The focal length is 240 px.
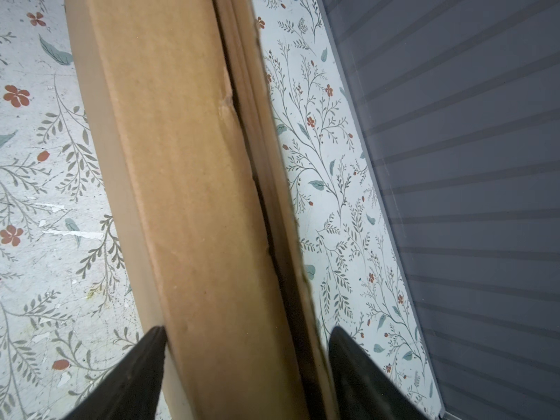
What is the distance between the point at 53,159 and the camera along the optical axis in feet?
0.565

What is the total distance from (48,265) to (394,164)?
508 millimetres

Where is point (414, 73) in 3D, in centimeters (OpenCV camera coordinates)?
(20.5, -20.0, 39.7)

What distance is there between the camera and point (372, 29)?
41.4 cm

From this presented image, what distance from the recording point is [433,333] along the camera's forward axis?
53.1 centimetres

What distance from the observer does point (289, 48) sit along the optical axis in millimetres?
356

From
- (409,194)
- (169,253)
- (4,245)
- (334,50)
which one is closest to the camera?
(169,253)

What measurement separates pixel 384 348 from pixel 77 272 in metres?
0.454

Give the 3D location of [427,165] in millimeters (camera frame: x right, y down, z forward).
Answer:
(239, -70, 430)

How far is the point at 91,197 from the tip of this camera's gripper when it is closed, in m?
0.188

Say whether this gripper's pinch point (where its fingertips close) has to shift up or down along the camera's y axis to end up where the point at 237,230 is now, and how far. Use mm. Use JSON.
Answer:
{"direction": "up", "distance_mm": 41}

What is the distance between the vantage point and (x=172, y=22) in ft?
0.275

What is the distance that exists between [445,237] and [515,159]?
0.469 feet

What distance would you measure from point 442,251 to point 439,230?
38 mm

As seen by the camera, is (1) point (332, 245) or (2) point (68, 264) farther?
(1) point (332, 245)

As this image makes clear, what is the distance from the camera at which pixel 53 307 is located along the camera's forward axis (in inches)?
6.53

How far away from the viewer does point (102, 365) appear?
0.602 feet

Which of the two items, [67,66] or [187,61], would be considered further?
[67,66]

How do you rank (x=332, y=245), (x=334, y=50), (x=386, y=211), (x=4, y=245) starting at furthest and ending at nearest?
(x=386, y=211) → (x=334, y=50) → (x=332, y=245) → (x=4, y=245)

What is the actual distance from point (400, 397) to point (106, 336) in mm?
224

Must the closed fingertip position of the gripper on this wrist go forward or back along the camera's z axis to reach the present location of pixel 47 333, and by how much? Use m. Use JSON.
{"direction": "forward", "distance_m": 0.068}

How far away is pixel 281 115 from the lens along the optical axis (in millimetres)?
334

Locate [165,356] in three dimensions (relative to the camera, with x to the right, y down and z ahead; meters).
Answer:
(-0.044, 0.052, 0.085)

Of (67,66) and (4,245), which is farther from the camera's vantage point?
(67,66)

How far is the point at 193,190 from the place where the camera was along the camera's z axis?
0.083 metres

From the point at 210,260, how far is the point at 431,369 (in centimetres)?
62.6

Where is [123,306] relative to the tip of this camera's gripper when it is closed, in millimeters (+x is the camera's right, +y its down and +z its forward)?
(-127, 33, 102)
